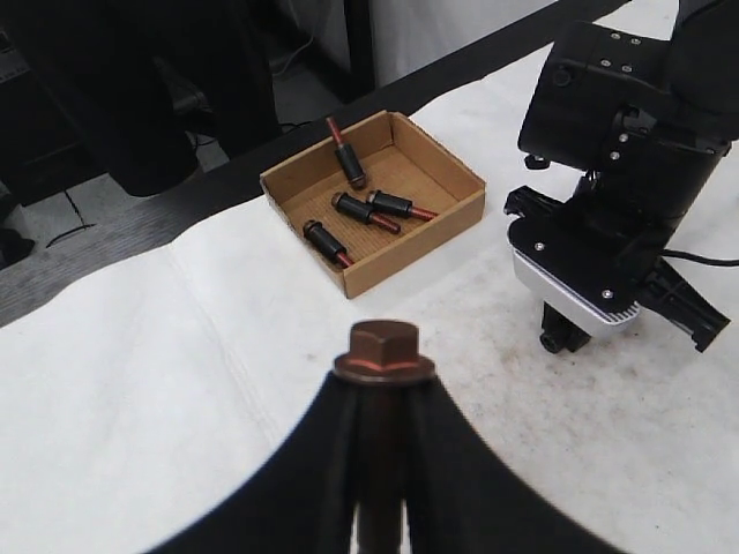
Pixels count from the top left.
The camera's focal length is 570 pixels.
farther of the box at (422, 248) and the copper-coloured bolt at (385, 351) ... The box.
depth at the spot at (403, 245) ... 48 centimetres.
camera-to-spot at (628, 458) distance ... 38 centimetres.
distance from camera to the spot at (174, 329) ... 49 centimetres.
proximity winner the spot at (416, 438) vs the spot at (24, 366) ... The spot at (416, 438).
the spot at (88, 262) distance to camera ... 55 centimetres.
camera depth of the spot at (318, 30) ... 181 centimetres.
